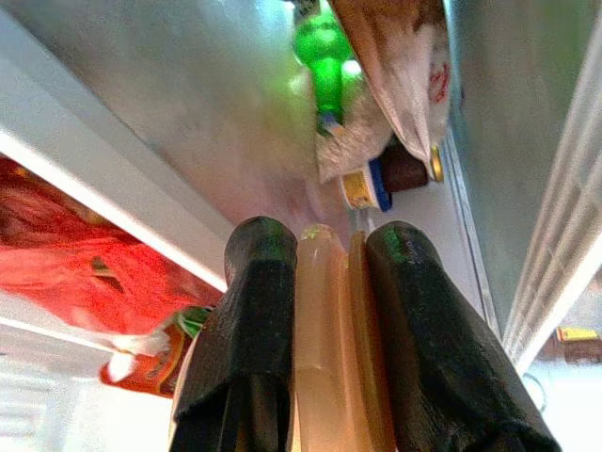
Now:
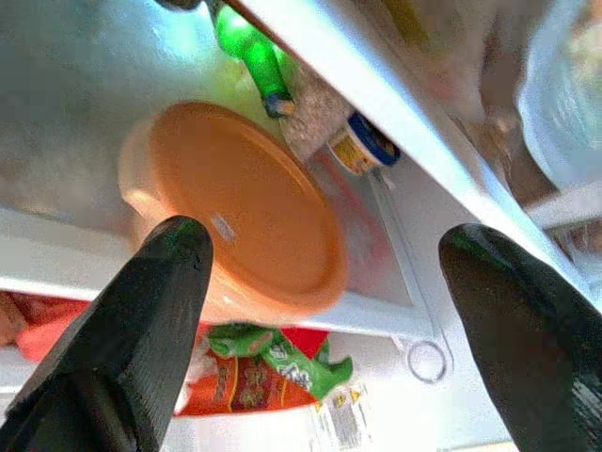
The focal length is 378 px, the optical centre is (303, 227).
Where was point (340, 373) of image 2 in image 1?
hidden
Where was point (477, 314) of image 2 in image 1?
on the gripper
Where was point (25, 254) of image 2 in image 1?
[144, 208]
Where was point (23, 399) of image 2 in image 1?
on the gripper
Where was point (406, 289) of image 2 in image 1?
hidden
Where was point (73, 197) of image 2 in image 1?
[174, 155]
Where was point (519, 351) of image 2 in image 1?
on the gripper
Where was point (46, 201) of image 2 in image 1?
[155, 152]
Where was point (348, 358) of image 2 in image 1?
hidden
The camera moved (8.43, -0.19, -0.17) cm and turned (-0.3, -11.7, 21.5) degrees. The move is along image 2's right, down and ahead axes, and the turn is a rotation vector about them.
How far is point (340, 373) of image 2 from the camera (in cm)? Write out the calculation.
In image 1: hidden, so can't triangulate
Estimated depth ≈ 42.2 cm
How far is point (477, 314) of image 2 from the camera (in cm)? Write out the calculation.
In image 1: it moves with the camera, so can't triangulate
Estimated depth ≈ 8.5 cm
